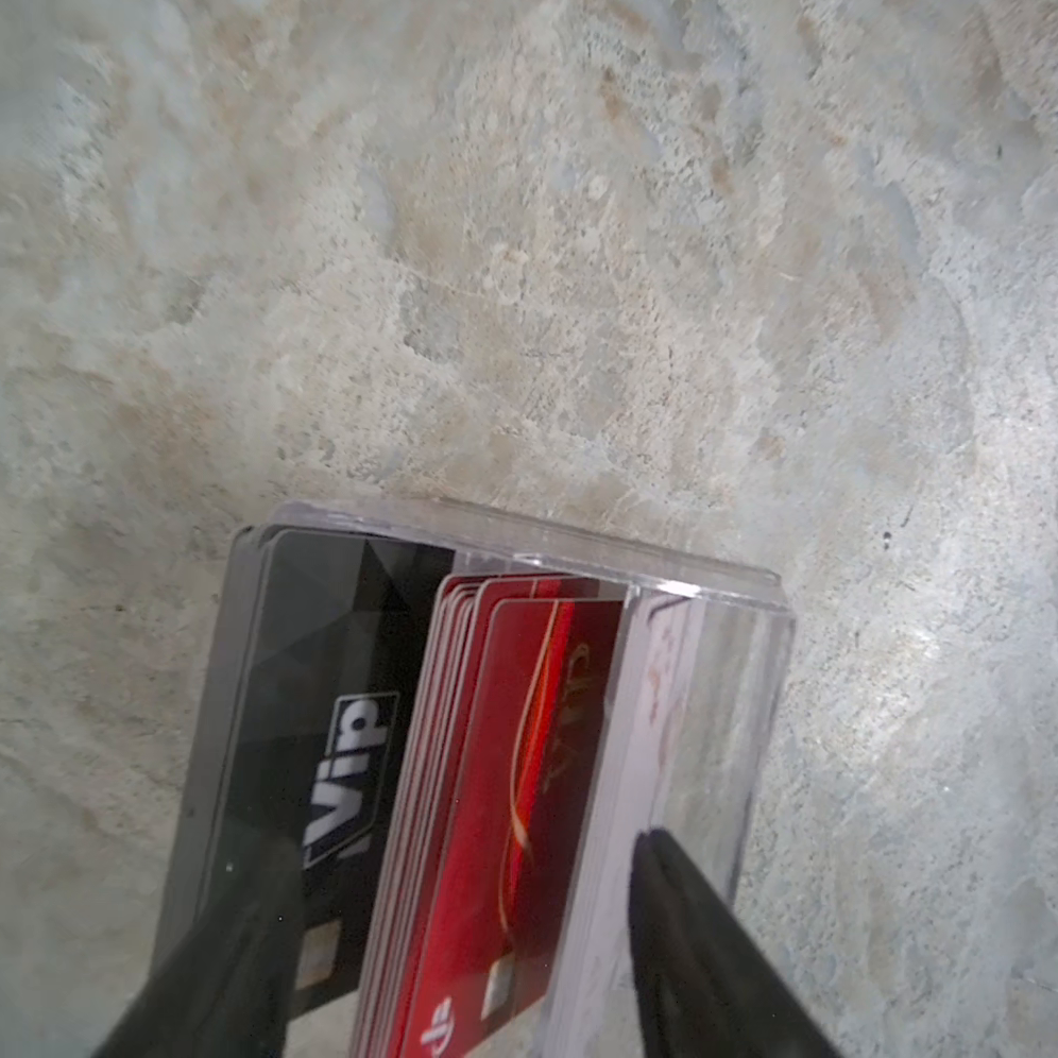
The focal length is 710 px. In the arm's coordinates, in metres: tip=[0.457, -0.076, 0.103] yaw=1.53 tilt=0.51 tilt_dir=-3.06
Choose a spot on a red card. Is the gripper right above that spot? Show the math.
Red card: pixel (505, 778)
Going straight down, the gripper lands at: (465, 786)
Gap right in the picture: about 0.006 m
Gap up in the picture: about -0.003 m
Picture right, in the arm's axes = (cos(yaw), sin(yaw)) = (cos(1.53), sin(1.53)) = (0.041, 0.999)
Picture up, in the arm's axes = (-sin(yaw), cos(yaw)) = (-0.999, 0.041)
Move = gap right * picture right + gap up * picture up = 0.006 * (0.041, 0.999) + (-0.003) * (-0.999, 0.041) = (0.003, 0.006) m
New position = tip + move = (0.457, -0.076) + (0.003, 0.006) = (0.460, -0.070) m
Distance to move = sqrt(0.003^2 + 0.006^2) = 0.007 m
Lined up (within 0.02 m)? 0.007 < 0.02, so yes
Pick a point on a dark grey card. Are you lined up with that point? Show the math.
Dark grey card: pixel (319, 721)
Going straight down, the gripper lands at: (465, 786)
Gap right in the picture: about -0.026 m
Gap up in the picture: about 0.009 m
Picture right, in the arm's axes = (cos(yaw), sin(yaw)) = (cos(1.53), sin(1.53)) = (0.041, 0.999)
Picture up, in the arm's axes = (-sin(yaw), cos(yaw)) = (-0.999, 0.041)
Move = gap right * picture right + gap up * picture up = -0.026 * (0.041, 0.999) + 0.009 * (-0.999, 0.041) = (-0.010, -0.026) m
New position = tip + move = (0.457, -0.076) + (-0.010, -0.026) = (0.447, -0.102) m
Distance to move = sqrt((-0.010)^2 + (-0.026)^2) = 0.028 m
Lined up (within 0.02 m)? 0.028 >= 0.02, so no
